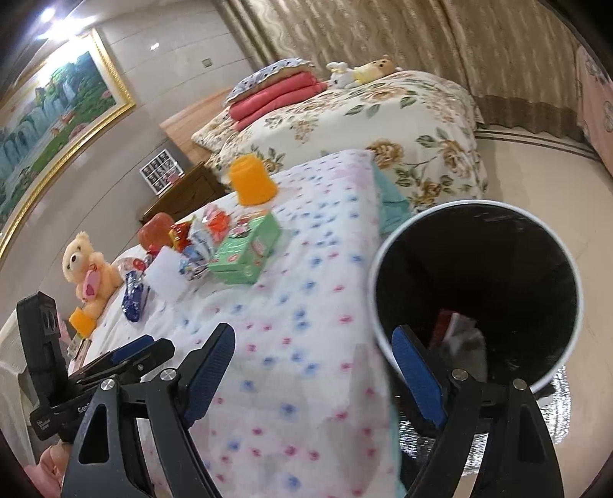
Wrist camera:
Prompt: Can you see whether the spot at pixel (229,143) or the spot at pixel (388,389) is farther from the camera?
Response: the spot at pixel (229,143)

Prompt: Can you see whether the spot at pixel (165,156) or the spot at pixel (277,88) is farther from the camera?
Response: the spot at pixel (165,156)

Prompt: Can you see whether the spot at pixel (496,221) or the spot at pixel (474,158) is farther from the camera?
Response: the spot at pixel (474,158)

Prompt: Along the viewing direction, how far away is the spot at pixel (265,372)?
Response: 159 millimeters

